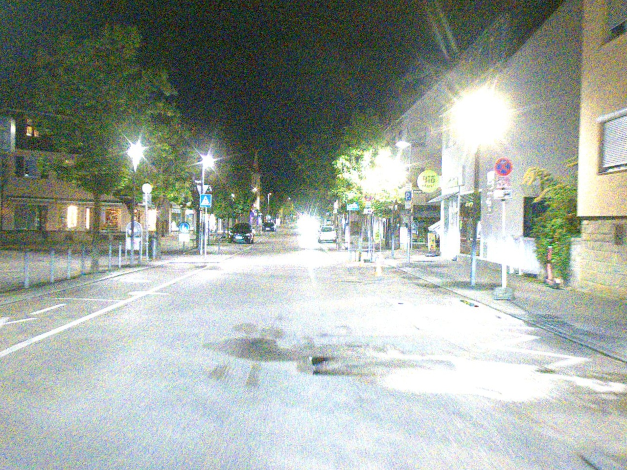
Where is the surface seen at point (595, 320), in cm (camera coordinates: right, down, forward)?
(480, 138, 1347)

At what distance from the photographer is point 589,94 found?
65.3 ft

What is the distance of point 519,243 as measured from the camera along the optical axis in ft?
88.5

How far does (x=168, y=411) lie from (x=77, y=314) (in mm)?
7848

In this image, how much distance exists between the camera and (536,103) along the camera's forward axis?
90.5 ft

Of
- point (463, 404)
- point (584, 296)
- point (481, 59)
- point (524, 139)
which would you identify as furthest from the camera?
point (481, 59)

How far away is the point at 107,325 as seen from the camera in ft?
41.9

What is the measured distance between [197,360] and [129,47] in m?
15.6

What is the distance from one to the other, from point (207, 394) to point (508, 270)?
21726 millimetres

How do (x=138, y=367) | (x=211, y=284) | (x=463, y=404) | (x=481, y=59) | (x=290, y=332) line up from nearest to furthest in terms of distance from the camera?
(x=463, y=404)
(x=138, y=367)
(x=290, y=332)
(x=211, y=284)
(x=481, y=59)

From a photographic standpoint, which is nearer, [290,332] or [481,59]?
[290,332]

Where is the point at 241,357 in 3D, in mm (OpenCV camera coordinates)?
(-893, 1440, 9787)

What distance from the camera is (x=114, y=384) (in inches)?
314

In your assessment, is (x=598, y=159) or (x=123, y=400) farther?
(x=598, y=159)

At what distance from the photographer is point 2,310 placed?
14336 millimetres

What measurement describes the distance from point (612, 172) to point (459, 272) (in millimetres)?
9374

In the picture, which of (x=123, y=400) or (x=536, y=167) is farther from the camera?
(x=536, y=167)

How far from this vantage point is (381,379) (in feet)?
27.0

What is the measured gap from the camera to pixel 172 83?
25.5m

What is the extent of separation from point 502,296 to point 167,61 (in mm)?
13257

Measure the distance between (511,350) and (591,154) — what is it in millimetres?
10756

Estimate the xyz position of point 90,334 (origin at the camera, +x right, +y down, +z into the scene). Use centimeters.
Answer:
(-328, 140, 1165)

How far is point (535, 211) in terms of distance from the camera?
27.8 m
